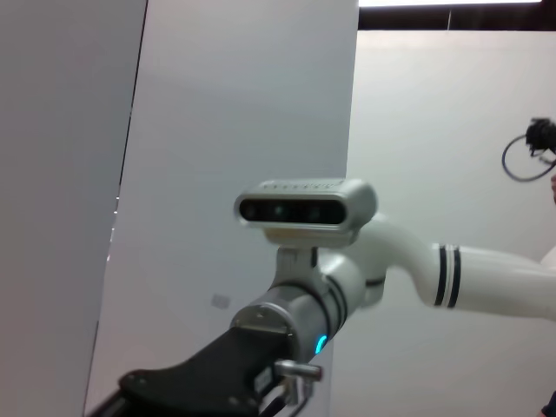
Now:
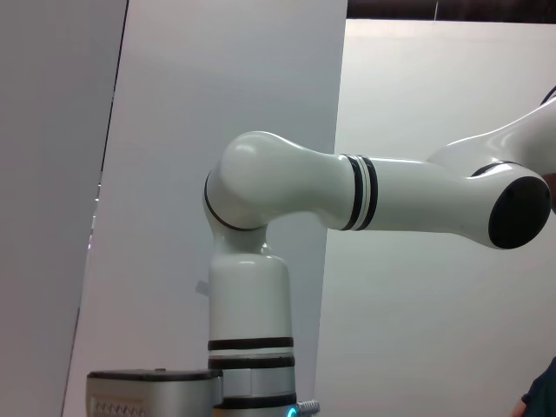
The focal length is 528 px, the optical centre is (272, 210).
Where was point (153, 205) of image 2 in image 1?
[170, 218]
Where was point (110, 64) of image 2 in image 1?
[128, 82]
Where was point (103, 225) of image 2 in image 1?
[122, 238]
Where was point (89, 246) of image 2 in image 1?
[108, 258]
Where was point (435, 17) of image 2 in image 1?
[448, 27]
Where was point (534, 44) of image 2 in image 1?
[549, 52]
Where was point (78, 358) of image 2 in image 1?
[98, 368]
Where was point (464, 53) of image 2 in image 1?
[478, 62]
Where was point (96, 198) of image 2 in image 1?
[115, 211]
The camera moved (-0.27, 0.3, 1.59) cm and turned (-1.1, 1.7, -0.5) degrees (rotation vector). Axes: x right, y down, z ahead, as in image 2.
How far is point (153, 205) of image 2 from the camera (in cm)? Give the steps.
Match in image 1: (170, 218)
Lens distortion: small
Without the rotation = (170, 218) rotated by (1.1, -1.7, 0.5) degrees = (154, 207)
Shift in y = 207 - 205 = 2 px, too small to triangulate
Depth by eye ≈ 90.4 cm
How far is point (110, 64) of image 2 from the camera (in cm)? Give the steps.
Match in image 1: (128, 82)
Lens distortion: small
Without the rotation = (128, 82) rotated by (1.1, -1.7, 0.5) degrees = (111, 69)
Shift in y = 69 - 64 = 5 px, too small to triangulate
Depth by eye ≈ 91.0 cm
